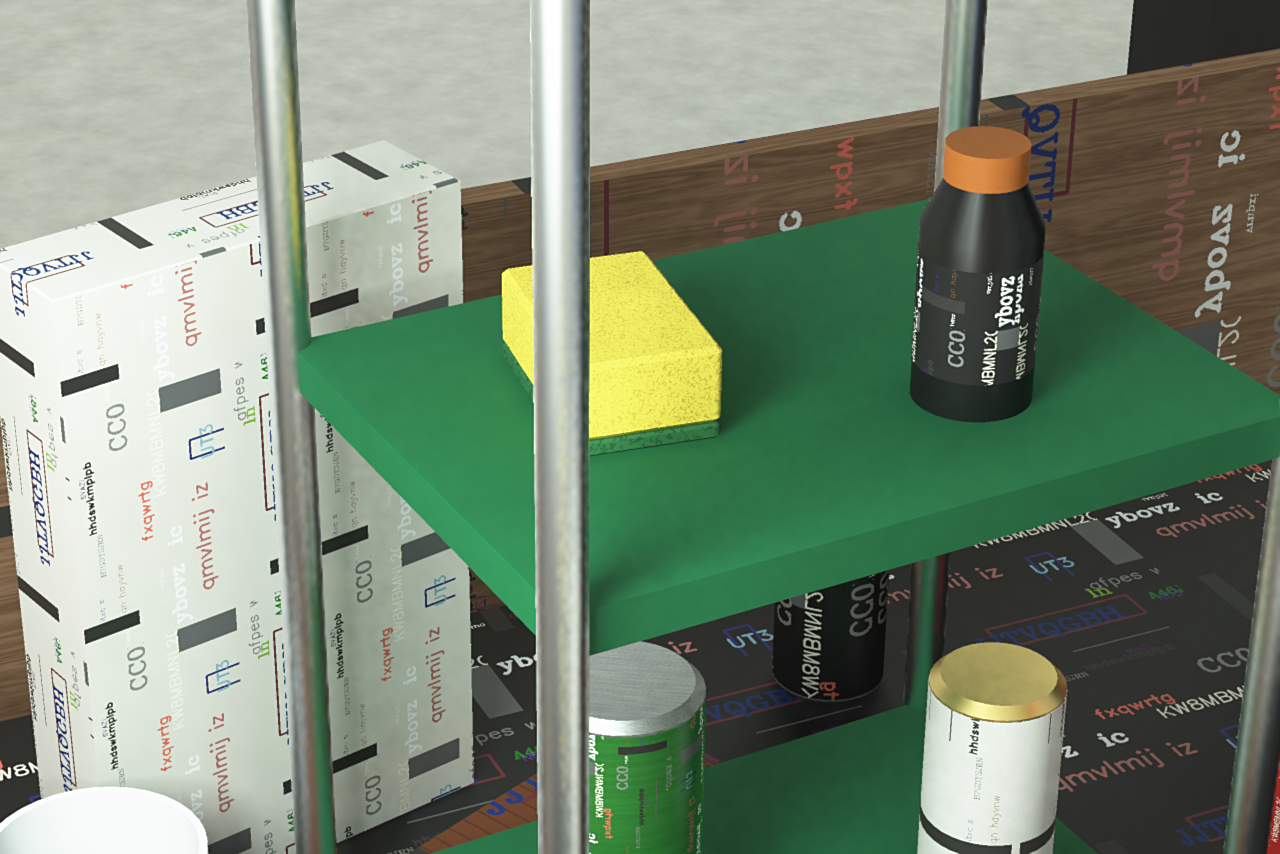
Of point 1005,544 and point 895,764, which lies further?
point 1005,544

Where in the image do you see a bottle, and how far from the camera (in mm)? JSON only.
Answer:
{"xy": [978, 281], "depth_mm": 1019}

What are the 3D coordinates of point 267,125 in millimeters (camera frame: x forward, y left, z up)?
(1047, 134, 108)

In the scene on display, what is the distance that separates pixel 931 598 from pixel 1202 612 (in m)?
0.205

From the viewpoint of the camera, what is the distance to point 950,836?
113.1cm

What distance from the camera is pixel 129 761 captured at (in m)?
1.180

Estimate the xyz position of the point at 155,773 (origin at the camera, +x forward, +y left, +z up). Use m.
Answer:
(1.191, 0.198, -0.142)

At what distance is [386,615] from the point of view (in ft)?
4.072

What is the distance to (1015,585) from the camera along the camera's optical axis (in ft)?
4.831

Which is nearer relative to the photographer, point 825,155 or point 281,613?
point 281,613

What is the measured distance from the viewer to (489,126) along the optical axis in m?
4.121

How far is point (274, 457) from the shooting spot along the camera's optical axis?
111.5cm

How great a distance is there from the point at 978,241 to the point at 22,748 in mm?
558

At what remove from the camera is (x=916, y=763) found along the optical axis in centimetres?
130.1

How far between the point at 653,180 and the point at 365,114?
8.581 feet

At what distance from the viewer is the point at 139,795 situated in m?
1.158

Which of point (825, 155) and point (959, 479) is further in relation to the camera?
point (825, 155)

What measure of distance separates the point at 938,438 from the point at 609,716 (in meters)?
0.178
